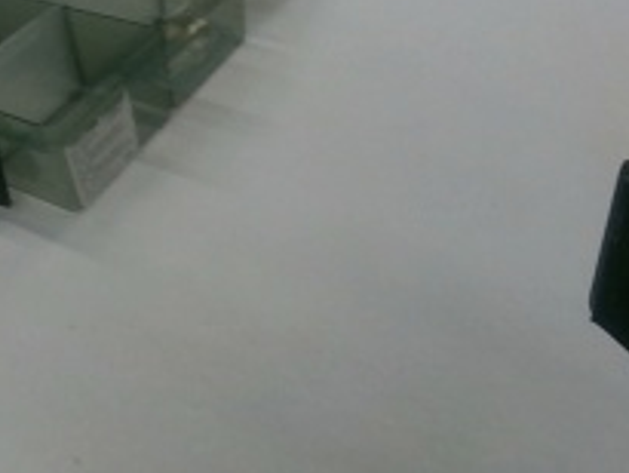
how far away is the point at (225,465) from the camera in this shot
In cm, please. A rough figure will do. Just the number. 17
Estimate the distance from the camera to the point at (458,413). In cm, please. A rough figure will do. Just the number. 18
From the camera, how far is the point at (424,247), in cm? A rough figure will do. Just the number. 22
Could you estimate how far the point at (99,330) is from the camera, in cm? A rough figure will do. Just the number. 20
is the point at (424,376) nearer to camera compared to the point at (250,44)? yes
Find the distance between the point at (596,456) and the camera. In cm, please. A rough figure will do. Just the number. 18
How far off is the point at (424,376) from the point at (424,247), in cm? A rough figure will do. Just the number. 5
